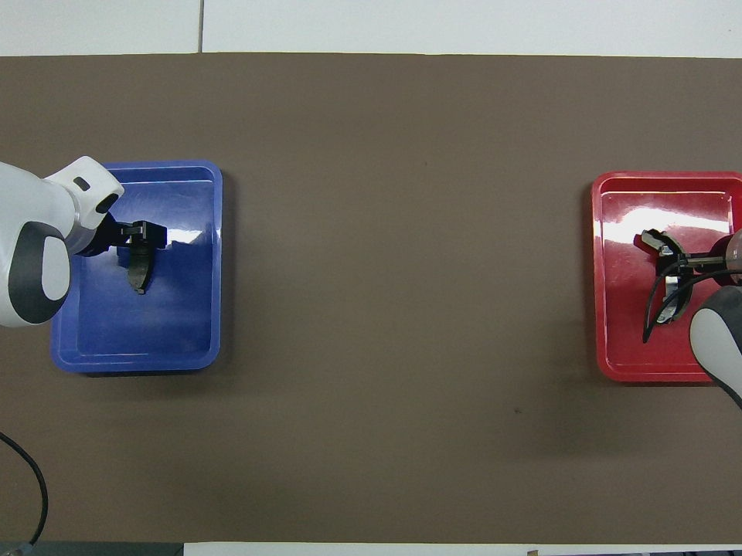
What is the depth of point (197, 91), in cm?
88.9
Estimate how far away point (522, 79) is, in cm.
89.5
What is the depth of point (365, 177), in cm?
88.1
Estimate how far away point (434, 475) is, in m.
0.823
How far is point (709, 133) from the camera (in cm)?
88.5
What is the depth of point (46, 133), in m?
0.888
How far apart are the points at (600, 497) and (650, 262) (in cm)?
37.7
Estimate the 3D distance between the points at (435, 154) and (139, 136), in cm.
49.6
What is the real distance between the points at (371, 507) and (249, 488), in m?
0.191
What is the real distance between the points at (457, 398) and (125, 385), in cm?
52.8
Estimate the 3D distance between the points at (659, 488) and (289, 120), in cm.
83.8
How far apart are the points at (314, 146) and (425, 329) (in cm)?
35.7
